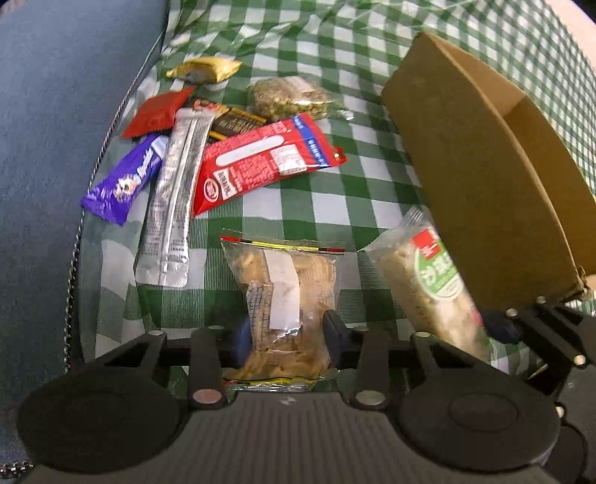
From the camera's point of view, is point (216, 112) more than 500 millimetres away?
No
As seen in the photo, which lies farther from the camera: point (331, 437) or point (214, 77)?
Point (214, 77) sits farther back.
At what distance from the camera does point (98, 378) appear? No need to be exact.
That's 56 millimetres.
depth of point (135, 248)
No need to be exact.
Estimated at 165 millimetres.
